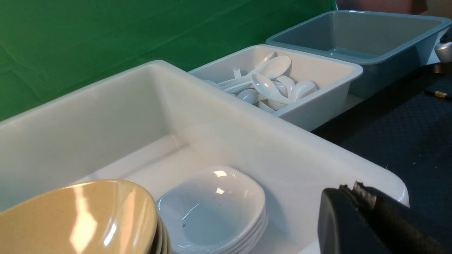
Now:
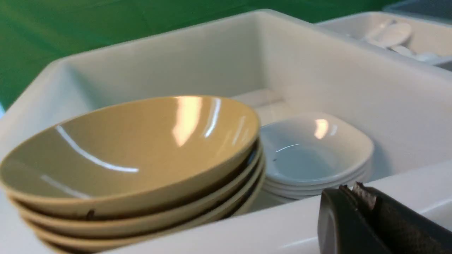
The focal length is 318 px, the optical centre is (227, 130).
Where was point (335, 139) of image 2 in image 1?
[234, 189]
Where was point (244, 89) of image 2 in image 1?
[151, 139]
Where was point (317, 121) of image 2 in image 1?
[217, 174]
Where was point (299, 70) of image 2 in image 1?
[196, 120]
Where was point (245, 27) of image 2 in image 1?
[139, 81]
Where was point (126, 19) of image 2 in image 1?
[7, 92]
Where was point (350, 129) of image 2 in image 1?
[245, 179]
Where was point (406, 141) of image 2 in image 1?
[288, 189]
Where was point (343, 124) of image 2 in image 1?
[239, 174]
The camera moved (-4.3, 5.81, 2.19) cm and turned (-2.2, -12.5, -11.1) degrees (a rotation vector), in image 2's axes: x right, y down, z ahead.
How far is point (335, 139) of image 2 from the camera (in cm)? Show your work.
Same point in image 1: (234, 189)
Lens distortion: small
With the camera's turn undone = (234, 189) rotated by (2.2, 12.5, 11.1) degrees = (293, 185)
Shift in y = 185 - 139 = 46 px
Pixels from centre = 185 - 130 = 55 px
Depth = (focal length * move down - pixels from centre * move ahead) / shift = (318 * 5.81 - 55 * 2.19) / 46 = (1847.58 - 120.45) / 46 = 1727.13 / 46 = 37.5 cm
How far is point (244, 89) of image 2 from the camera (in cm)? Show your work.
Same point in image 1: (151, 139)
Lens distortion: small
With the camera's turn undone = (151, 139) rotated by (2.2, 12.5, 11.1) degrees = (222, 119)
Shift in y = 119 - 89 = 30 px
Pixels from centre = 119 - 130 = -11 px
Depth = (focal length * move down - pixels from centre * move ahead) / shift = (318 * 5.81 - (-11) * 2.19) / 30 = (1847.58 - (-24.09)) / 30 = 1871.67 / 30 = 62.4 cm
